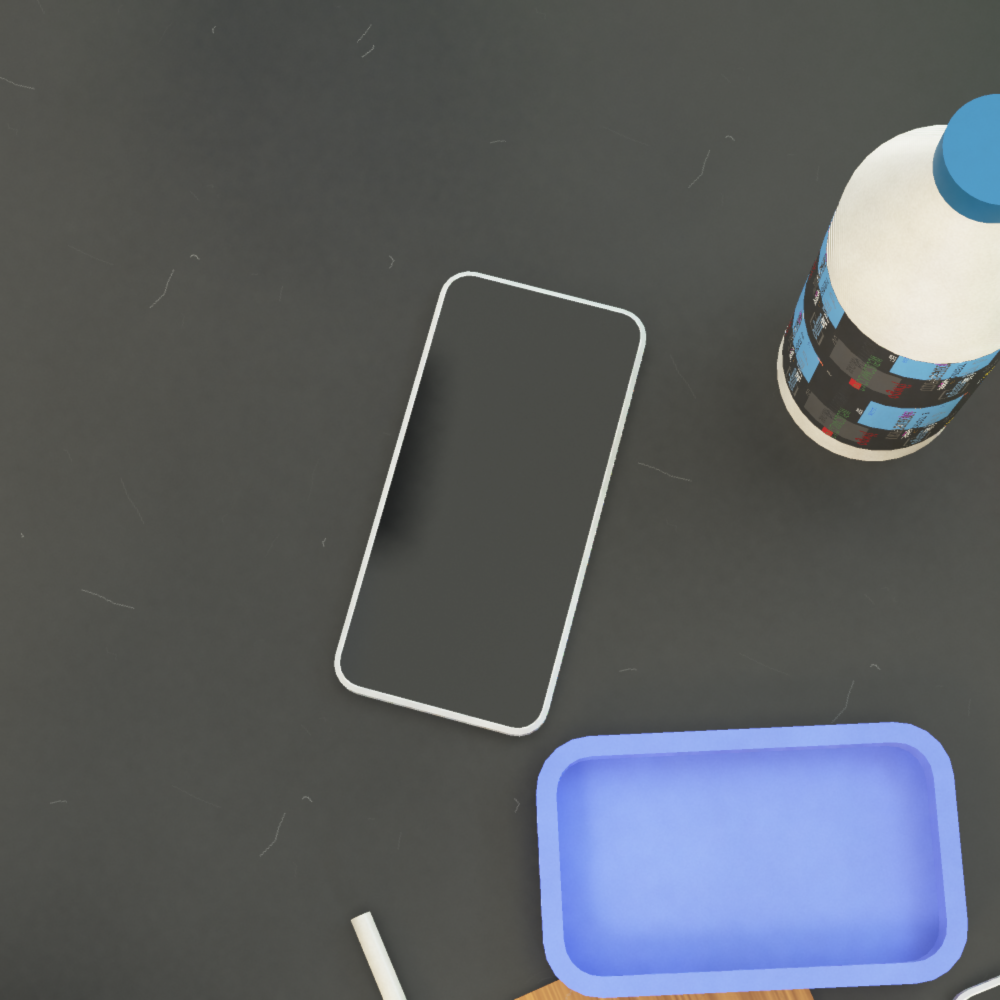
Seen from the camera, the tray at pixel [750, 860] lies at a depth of 64.9 cm.
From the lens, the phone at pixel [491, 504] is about 67.4 cm away.
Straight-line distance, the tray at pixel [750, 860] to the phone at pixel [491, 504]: 14.7 cm.
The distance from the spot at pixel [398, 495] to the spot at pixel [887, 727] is 18.1 cm.
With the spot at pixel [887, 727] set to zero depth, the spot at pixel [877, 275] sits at -10.1 cm.
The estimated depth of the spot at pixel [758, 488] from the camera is 68.2 cm.
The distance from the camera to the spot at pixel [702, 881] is 64.8 cm.
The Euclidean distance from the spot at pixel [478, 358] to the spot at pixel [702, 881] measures 19.3 cm.
